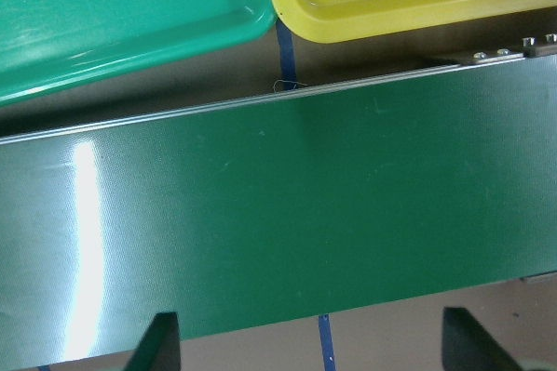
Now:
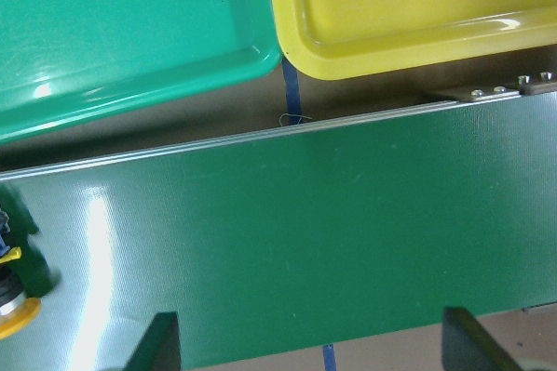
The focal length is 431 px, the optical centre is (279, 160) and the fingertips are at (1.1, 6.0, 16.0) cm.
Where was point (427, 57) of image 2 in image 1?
[427, 18]
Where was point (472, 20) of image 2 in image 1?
out of view
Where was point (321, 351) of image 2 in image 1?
[317, 321]
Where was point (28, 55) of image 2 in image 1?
[8, 17]
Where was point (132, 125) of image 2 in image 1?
[120, 91]
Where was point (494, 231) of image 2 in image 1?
[492, 201]
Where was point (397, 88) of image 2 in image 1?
[395, 53]
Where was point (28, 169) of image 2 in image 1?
[11, 136]
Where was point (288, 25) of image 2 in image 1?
out of view
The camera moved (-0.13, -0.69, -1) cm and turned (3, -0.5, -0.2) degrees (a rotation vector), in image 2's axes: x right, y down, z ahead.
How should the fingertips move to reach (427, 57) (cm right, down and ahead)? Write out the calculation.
Same point in image 1: (427, 18)
Lens distortion: small
Without the rotation = (427, 18) rotated by (-3, 0.5, 0.2) degrees = (429, 43)
Disparity in y = 43 - 57 = -14 px
Pixels from centre = 43 - 160 = -117 px
Depth = (focal length * move down - pixels from centre * move ahead) / disparity = (431 * (-0.69) - (-117) * (-1)) / (-14) = (-297.39 - 117) / (-14) = -414.39 / (-14) = 29.6 cm
Right of the camera = (x - centre x) * depth / focal length = (427 - 279) * 29.6 / 431 = 10.2 cm
Down from the camera = (y - centre y) * depth / focal length = (57 - 160) * 29.6 / 431 = -7.1 cm
Offset = (right, down, depth) - fingertips = (10.2, -7.1, 29.6) - (1.1, 6.0, 16.0) = (9.1, -13.1, 13.6) cm
Would closing now pinch that exact spot? no
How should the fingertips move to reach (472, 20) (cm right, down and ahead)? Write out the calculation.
Same point in image 1: out of view, so can't triangulate
Estimated depth: about 31.6 cm
Right of the camera = (x - centre x) * depth / focal length = (472 - 279) * 31.6 / 431 = 14.2 cm
Down from the camera = (y - centre y) * depth / focal length = (20 - 160) * 31.6 / 431 = -10.3 cm
Offset = (right, down, depth) - fingertips = (14.2, -10.3, 31.6) - (1.1, 6.0, 16.0) = (13.1, -16.3, 15.6) cm
Would closing now pinch that exact spot? no
